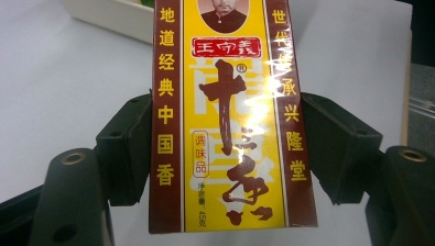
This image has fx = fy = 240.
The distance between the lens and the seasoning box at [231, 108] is 0.084 m.
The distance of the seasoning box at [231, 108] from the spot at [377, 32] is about 0.284 m.
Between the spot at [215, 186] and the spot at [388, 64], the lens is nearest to the spot at [215, 186].
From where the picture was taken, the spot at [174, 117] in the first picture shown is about 0.082 m away.
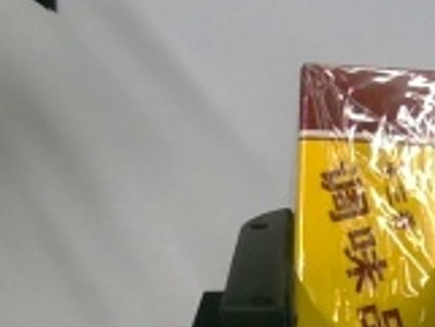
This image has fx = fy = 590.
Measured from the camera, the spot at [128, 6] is 0.420 m away.
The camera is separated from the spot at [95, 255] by 0.336 m.
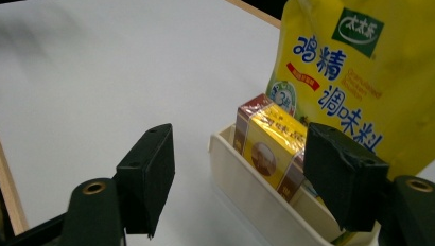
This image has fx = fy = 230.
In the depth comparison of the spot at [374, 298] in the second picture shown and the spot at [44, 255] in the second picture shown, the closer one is the spot at [374, 298] in the second picture shown.
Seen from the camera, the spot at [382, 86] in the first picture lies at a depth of 0.230 m.
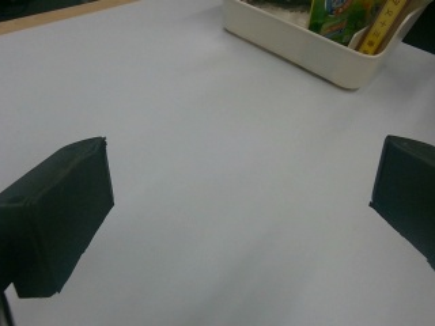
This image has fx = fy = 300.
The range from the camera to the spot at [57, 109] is 0.272 m.
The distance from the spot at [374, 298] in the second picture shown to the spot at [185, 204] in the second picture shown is 0.261 m.
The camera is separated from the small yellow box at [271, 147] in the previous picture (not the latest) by 0.143 m.
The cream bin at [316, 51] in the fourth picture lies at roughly 0.342 m from the camera.
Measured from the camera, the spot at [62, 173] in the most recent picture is 0.069 m away.
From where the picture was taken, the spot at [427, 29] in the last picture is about 0.490 m away.
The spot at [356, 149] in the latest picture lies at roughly 0.286 m from the camera.
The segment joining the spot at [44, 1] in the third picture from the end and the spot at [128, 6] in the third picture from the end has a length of 0.160 m.
